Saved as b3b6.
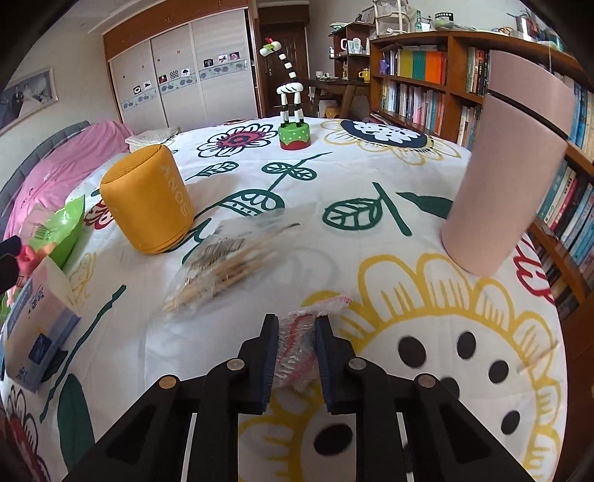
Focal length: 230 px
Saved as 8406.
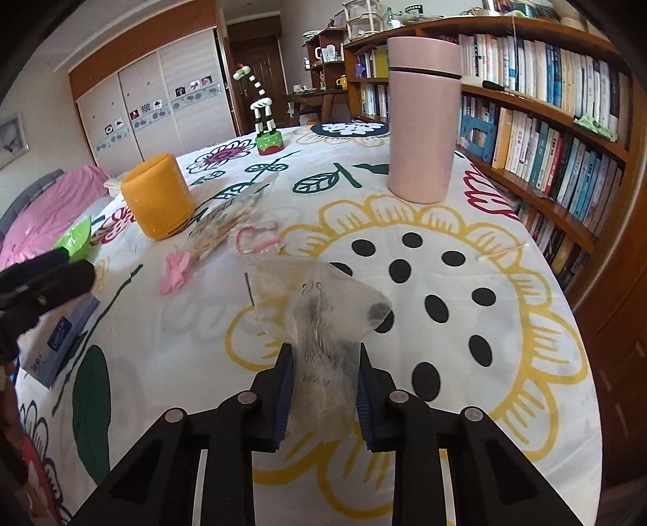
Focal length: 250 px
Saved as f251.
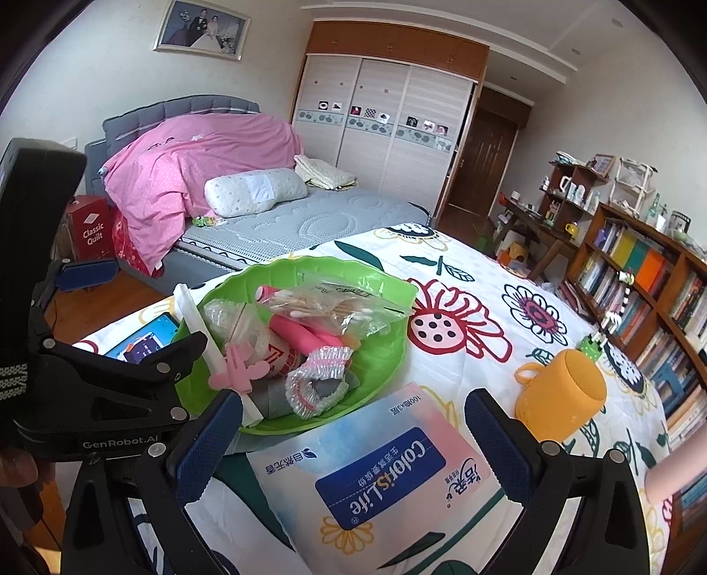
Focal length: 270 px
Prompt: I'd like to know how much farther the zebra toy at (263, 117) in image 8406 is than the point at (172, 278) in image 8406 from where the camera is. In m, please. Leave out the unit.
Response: 0.145

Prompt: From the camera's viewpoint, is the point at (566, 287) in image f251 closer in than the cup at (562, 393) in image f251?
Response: Nope

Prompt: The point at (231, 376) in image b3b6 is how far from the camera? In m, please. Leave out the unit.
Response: 0.070

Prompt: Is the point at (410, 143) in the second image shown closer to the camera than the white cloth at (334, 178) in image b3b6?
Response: Yep

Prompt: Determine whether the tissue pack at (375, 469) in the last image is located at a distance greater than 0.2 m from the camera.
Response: Nope

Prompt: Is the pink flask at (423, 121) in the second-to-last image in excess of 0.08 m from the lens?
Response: Yep

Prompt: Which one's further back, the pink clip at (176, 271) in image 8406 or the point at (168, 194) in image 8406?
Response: point at (168, 194) in image 8406

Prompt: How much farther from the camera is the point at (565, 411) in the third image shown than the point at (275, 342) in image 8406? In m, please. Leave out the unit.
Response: 0.026

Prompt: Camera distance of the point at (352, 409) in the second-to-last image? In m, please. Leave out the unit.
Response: 0.105

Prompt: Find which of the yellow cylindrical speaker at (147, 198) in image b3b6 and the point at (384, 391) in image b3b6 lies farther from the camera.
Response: yellow cylindrical speaker at (147, 198) in image b3b6

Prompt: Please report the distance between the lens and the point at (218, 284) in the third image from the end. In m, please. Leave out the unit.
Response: 0.134

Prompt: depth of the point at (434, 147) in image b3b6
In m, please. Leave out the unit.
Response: 0.298

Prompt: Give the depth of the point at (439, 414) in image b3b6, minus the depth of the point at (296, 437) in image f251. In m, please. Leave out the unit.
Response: -0.091

